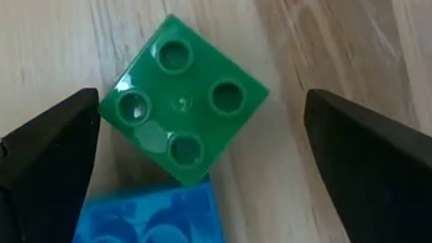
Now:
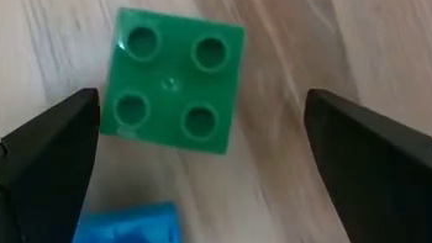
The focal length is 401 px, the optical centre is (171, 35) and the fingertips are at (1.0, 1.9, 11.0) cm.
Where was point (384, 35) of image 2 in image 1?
out of view
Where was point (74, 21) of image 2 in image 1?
[138, 28]
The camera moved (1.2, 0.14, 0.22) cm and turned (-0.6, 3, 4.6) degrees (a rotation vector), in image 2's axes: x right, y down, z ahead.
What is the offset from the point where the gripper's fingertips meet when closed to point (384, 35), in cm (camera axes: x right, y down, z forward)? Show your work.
Same point in image 1: out of view, so can't triangulate
Depth by eye ≈ 11.3 cm
Right of the camera = (x − centre x) × depth / focal length = (384 − 171) × 11.3 / 401 = 6.0 cm
Down from the camera = (y − centre y) × depth / focal length = (35 − 35) × 11.3 / 401 = 0.0 cm
From the fingertips = (right, down, depth) − fingertips = (6.0, 0.0, 11.3) − (1.0, 1.9, 11.0) = (5.0, -1.9, 0.3) cm
Would the fingertips close on that exact spot? no
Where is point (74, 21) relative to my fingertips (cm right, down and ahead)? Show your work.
Same point in image 1: (138, 28)
Lens distortion: small
Without the rotation = (138, 28) rotated by (0.6, -3, -4.6) degrees = (116, 27)
Disparity in x = 116 − 74 = 42 px
Pixels from centre = 116 − 171 = -55 px
Depth = (focal length × move right − pixels from centre × move ahead) / disparity = (401 × 1.2 − (-55) × 0.22) / 42 = (481.2 − (-12.1)) / 42 = 493.3 / 42 = 11.7 cm
Right of the camera = (x − centre x) × depth / focal length = (74 − 171) × 11.7 / 401 = -2.8 cm
Down from the camera = (y − centre y) × depth / focal length = (21 − 35) × 11.7 / 401 = -0.4 cm
From the fingertips = (right, down, depth) − fingertips = (-2.8, -0.4, 11.7) − (1.0, 1.9, 11.0) = (-3.8, -2.3, 0.7) cm
Would the fingertips close on that exact spot? no
